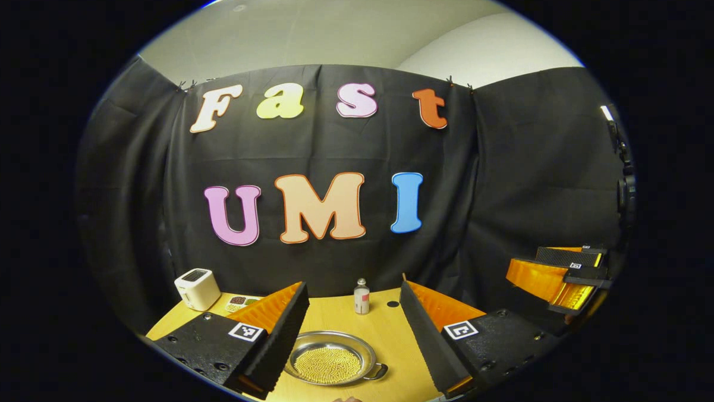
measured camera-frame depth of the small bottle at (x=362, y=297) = 23.6 in
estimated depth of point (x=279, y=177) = 27.3 in
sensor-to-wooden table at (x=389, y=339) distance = 17.6 in
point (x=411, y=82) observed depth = 29.1 in
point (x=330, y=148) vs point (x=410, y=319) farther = Point (x=330, y=148)
